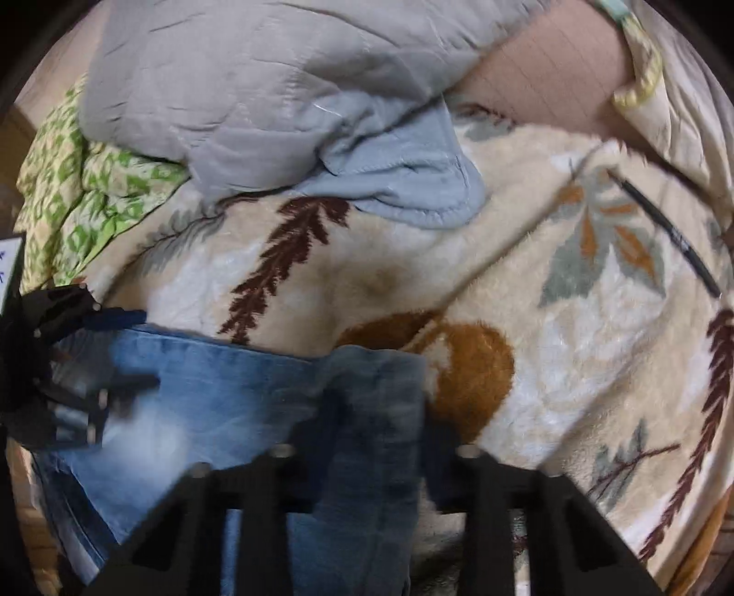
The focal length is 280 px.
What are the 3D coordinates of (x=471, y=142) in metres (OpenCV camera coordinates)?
(0.077, -0.139, 0.176)

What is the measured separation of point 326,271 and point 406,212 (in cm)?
5.9

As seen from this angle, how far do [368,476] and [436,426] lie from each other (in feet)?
0.15

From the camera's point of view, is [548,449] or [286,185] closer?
[548,449]

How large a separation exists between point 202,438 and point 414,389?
0.416ft

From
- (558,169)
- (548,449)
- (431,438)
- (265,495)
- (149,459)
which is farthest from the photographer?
(558,169)

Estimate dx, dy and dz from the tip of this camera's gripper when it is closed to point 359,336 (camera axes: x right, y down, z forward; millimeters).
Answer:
(-7, -29, 12)

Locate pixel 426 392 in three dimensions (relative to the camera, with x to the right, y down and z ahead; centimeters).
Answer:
(2.5, 3.2, 12.6)

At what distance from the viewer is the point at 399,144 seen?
0.556ft

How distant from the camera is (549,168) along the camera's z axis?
16.0 cm

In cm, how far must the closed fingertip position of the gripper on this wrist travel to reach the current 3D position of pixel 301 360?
4.2

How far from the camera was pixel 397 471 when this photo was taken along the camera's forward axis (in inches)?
4.46

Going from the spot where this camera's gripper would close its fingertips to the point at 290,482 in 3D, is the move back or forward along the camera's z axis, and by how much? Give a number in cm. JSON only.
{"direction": "back", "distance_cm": 5.8}

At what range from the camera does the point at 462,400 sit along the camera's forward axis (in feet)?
0.41

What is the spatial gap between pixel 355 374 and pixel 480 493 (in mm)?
77

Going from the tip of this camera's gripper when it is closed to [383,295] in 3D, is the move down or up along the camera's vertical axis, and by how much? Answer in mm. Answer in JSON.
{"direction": "up", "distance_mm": 51}

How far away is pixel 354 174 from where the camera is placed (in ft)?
0.54

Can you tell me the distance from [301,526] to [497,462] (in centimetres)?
10.0

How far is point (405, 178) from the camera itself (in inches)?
6.31

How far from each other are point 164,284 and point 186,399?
10.3 cm

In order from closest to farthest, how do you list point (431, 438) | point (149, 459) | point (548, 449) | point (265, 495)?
point (265, 495), point (431, 438), point (548, 449), point (149, 459)

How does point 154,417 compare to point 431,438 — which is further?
point 154,417

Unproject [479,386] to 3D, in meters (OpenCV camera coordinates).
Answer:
(0.052, 0.030, 0.126)

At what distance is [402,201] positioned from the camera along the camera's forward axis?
6.15 inches

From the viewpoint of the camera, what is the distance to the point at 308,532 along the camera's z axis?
0.353ft

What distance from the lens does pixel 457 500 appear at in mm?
64

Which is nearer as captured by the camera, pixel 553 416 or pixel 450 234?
pixel 553 416
